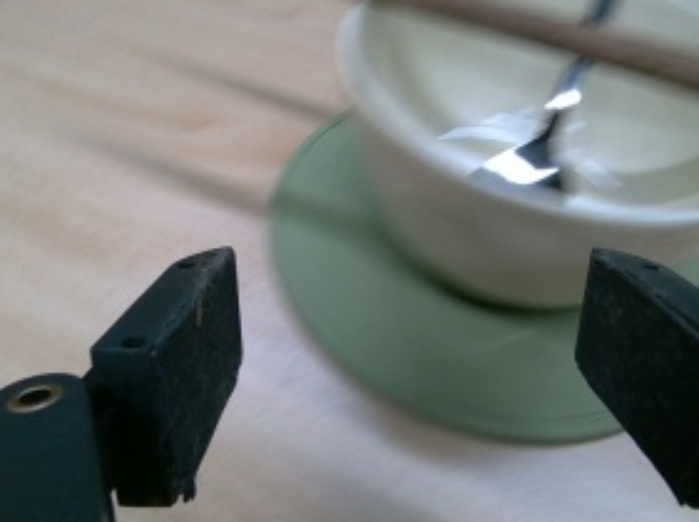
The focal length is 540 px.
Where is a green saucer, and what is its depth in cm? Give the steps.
Location: (468, 359)
Endpoints: (279, 189), (580, 438)
Size in pixels = √((580 - 279)² + (438 - 189)²) = 391 px
True size ≈ 12.6 cm
Depth = focal length × true size / size in pixels = 540 × 12.6 / 391 = 17.4 cm
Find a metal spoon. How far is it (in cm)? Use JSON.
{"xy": [526, 165], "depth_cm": 16.9}
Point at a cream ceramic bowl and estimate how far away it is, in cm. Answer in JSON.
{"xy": [441, 73], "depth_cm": 18.9}
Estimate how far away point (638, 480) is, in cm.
14.4
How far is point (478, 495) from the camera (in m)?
0.14
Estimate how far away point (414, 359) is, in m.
0.16
